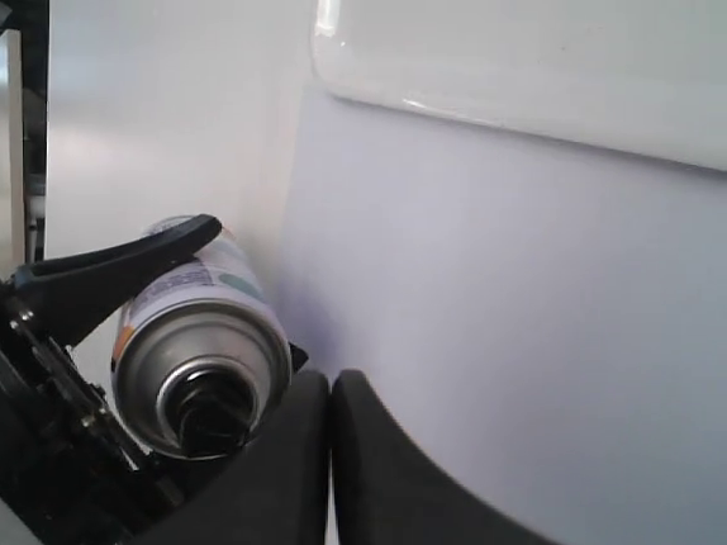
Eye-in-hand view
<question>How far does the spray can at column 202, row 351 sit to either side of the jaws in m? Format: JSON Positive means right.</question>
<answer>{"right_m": -0.039}</answer>
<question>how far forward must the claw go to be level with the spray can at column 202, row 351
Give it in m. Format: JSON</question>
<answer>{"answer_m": 0.080}</answer>
